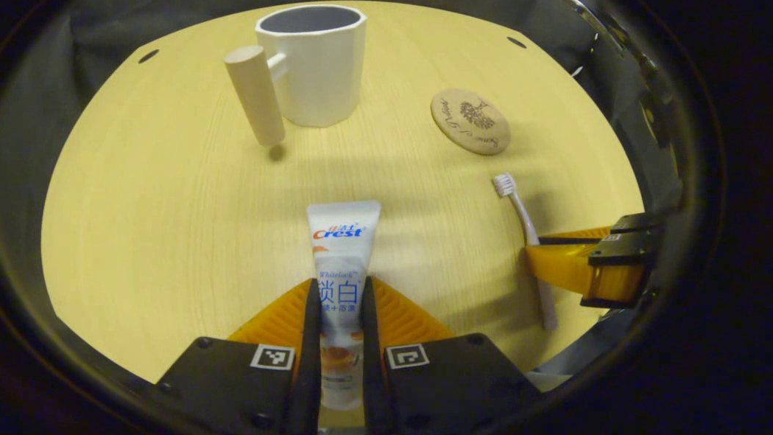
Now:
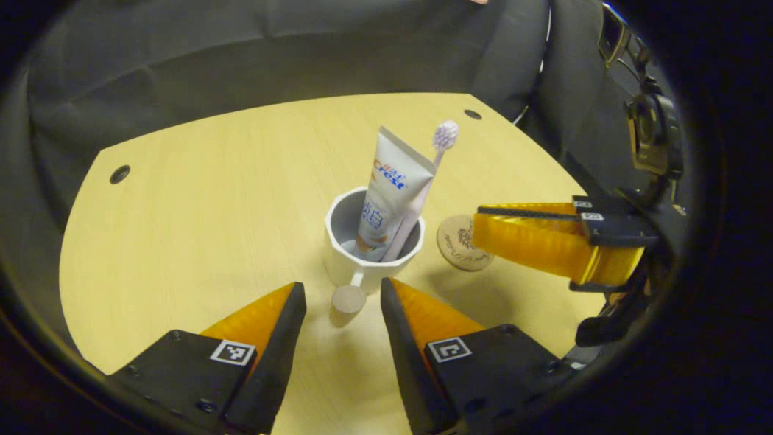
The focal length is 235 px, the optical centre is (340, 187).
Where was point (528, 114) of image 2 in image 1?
[583, 72]
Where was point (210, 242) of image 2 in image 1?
[192, 89]
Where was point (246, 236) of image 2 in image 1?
[222, 82]
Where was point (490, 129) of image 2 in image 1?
[531, 60]
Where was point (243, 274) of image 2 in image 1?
[201, 108]
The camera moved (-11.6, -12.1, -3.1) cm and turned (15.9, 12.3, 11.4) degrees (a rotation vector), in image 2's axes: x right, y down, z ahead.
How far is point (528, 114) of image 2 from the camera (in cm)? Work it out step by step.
In image 1: (583, 72)
Lens distortion: too large to triangulate
Estimated depth ~ 76.9 cm
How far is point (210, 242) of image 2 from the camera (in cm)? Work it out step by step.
In image 1: (192, 89)
Lens distortion: too large to triangulate
Estimated depth ~ 26.6 cm
